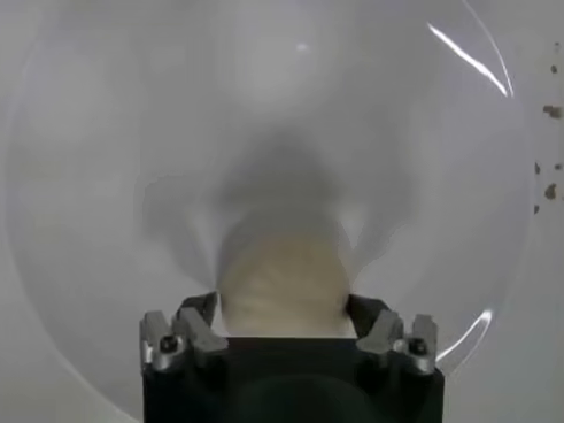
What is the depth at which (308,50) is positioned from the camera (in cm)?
23.7

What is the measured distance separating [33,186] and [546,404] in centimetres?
36.4

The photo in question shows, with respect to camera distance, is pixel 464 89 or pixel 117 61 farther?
pixel 464 89

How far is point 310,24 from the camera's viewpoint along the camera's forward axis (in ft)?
0.77

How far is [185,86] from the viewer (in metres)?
0.23

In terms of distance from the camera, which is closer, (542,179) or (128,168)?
(128,168)

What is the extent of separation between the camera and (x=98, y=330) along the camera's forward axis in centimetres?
22.1

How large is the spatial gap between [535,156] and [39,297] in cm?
33.1

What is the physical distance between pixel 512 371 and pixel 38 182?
32.9 cm

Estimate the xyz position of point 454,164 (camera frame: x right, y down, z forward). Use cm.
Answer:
(11.1, -3.0, 25.1)

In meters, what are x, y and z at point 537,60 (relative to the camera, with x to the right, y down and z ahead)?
(0.171, -0.102, 0.265)

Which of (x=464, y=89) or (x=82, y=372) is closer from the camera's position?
(x=82, y=372)

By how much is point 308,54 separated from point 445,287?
171 mm

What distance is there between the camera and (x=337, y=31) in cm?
23.8

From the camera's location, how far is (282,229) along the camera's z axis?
0.780ft

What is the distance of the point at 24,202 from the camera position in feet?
0.69

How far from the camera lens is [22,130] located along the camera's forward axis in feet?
0.66

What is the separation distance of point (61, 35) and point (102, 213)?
0.328ft

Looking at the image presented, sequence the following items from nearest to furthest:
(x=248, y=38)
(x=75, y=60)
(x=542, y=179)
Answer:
(x=75, y=60), (x=248, y=38), (x=542, y=179)

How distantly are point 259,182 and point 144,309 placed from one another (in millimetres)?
105

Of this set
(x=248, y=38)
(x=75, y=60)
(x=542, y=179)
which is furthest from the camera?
(x=542, y=179)

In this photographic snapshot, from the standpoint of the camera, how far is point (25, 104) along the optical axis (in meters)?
0.20

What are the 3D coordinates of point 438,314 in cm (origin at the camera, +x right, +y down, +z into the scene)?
(10.0, 6.6, 24.9)
